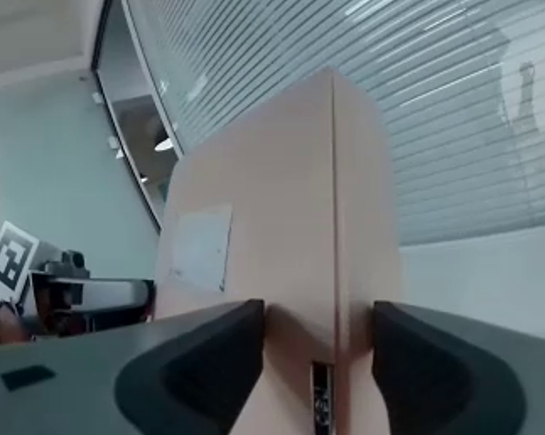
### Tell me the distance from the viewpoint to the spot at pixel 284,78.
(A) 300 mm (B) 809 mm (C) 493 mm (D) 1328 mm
C

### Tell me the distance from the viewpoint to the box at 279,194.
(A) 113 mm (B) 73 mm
A

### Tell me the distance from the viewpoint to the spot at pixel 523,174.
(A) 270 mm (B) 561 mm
A

